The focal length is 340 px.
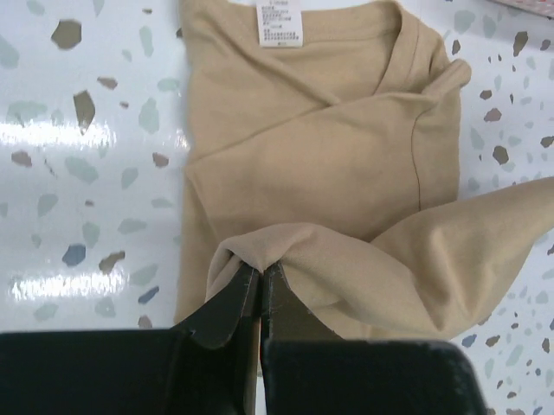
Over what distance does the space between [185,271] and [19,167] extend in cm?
11.8

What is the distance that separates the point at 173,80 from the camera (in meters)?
0.220

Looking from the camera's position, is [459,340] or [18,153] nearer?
[18,153]

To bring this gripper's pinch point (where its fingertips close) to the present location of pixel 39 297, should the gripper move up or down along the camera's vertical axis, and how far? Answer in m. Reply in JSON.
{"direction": "down", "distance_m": 0.031}

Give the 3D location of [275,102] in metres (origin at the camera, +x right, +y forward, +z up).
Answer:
(-0.005, 0.235, 0.075)

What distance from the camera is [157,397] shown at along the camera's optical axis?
30mm

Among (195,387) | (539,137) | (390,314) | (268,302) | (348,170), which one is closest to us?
(195,387)

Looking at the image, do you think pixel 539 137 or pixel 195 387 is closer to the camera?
pixel 195 387

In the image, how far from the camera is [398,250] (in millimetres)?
208

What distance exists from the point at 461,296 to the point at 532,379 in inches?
11.66

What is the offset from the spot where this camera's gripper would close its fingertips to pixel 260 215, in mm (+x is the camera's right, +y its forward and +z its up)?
(-7, 89, 21)

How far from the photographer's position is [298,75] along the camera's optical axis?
0.759 feet

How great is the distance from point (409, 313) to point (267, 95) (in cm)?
16.3

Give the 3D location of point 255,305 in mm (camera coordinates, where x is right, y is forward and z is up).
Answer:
(-7, 93, -26)

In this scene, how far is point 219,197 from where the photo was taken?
0.226m

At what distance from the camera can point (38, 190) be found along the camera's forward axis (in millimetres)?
205

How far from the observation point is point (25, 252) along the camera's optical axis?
20.7 centimetres

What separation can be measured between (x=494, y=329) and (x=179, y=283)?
316 millimetres

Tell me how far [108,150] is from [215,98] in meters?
0.076

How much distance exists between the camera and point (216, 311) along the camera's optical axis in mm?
87

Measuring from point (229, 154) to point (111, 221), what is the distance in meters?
0.089

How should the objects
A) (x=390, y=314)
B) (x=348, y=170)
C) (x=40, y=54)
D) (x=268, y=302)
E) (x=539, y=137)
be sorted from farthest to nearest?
(x=539, y=137)
(x=348, y=170)
(x=40, y=54)
(x=390, y=314)
(x=268, y=302)

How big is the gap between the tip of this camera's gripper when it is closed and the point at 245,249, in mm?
18

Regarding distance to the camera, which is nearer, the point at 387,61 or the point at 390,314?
the point at 390,314

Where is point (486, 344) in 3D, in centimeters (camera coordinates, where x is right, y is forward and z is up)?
(20.8, 34.0, -13.7)

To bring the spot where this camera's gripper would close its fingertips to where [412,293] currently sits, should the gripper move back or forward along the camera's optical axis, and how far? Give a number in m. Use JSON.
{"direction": "forward", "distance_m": 0.027}

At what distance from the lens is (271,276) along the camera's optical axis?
0.117 metres
